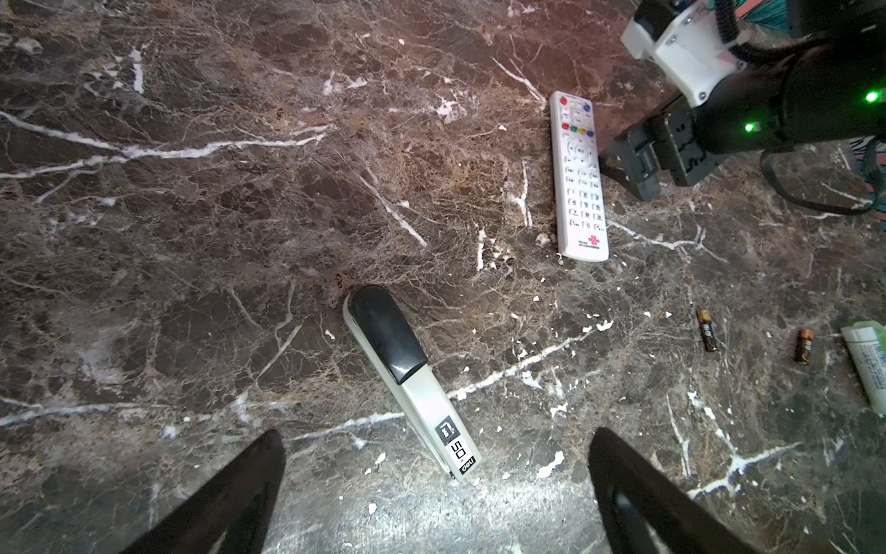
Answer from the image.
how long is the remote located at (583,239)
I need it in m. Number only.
0.185
